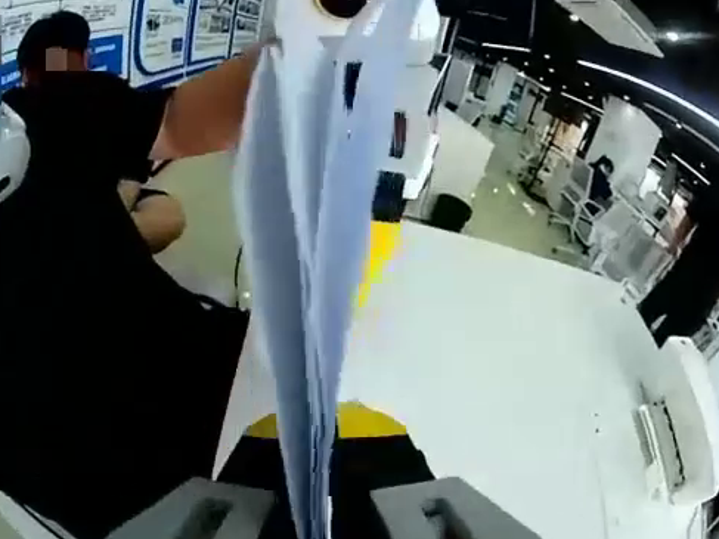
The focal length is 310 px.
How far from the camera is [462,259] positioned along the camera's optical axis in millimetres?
641

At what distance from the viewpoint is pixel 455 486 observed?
0.06m

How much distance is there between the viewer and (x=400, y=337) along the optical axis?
0.44 metres

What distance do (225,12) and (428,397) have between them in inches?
135.84

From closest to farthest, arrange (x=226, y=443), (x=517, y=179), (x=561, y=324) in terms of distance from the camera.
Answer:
(x=226, y=443) < (x=561, y=324) < (x=517, y=179)

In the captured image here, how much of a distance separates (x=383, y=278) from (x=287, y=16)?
0.45 meters

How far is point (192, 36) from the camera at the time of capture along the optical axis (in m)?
1.71

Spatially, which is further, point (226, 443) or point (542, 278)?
point (542, 278)

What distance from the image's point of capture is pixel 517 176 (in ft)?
14.45

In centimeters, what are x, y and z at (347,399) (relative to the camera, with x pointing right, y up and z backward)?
(-1.1, -15.2, -34.2)

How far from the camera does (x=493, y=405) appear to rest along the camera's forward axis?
0.39 m

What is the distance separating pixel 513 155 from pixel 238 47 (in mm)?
4541

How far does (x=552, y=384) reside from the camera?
0.44 m

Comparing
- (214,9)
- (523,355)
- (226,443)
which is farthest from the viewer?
(214,9)

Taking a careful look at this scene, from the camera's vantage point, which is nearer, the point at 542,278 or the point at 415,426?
the point at 415,426

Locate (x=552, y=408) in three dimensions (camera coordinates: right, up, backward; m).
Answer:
(0.321, -0.223, -0.399)

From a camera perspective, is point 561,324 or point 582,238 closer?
point 561,324

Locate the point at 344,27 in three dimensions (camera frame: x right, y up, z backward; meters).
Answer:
(-0.003, 0.106, -0.107)

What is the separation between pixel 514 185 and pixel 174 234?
4430 millimetres

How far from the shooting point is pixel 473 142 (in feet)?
6.04

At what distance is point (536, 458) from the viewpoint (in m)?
0.33

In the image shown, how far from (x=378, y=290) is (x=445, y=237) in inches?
10.69

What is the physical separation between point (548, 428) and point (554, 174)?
431.2 cm
